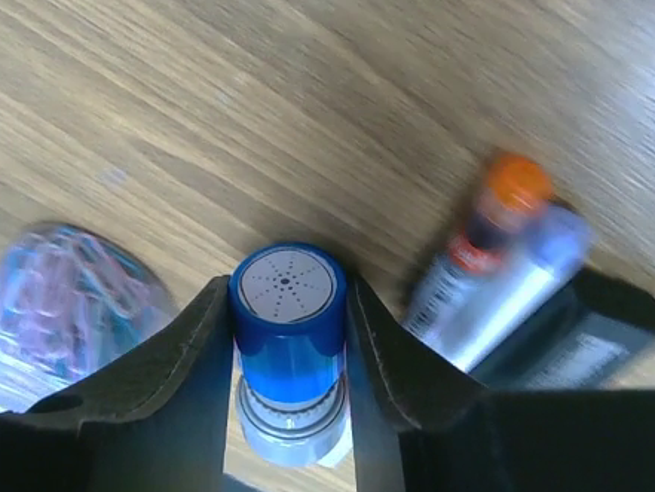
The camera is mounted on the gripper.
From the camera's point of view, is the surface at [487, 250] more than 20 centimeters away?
no

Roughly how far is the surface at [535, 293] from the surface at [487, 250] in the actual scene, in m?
0.013 meters

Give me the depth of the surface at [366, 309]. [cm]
11.9 centimeters

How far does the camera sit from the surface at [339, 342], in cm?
13.7 centimeters

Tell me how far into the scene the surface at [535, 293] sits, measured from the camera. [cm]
11.8 centimeters

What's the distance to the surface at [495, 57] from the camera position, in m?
0.096 meters

